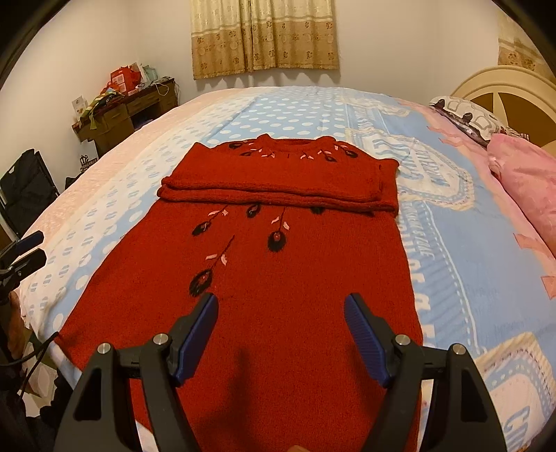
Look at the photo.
ok so the surface at (437, 257) and the surface at (129, 162), which one is further away from the camera in this shot
surface at (129, 162)
How far away does the surface at (164, 87) sit from the point where this was shot (cm)?
163.9
How far is the surface at (129, 162) to the surface at (437, 257) (cm)?
72.9
How far does the surface at (297, 140) lie from the point of view of this shot (cm)?
41.8
